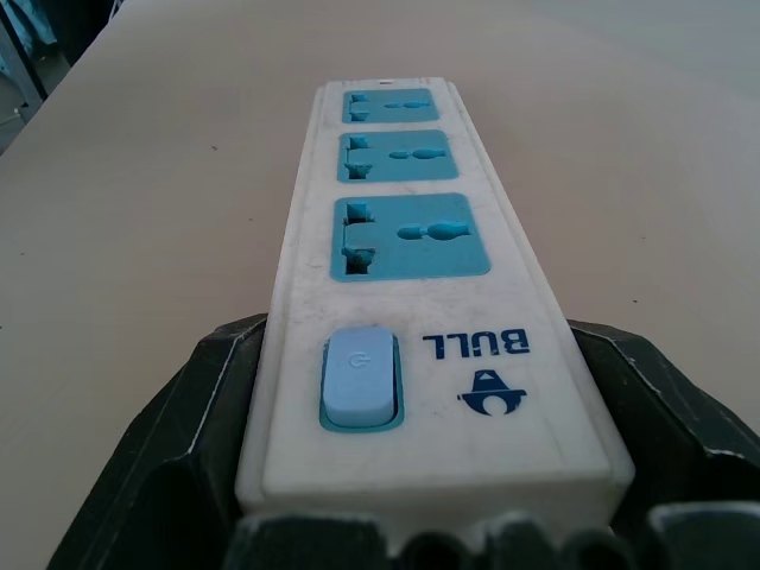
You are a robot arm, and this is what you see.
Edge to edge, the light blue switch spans 0.4 inches.
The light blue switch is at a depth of 2.8 inches.
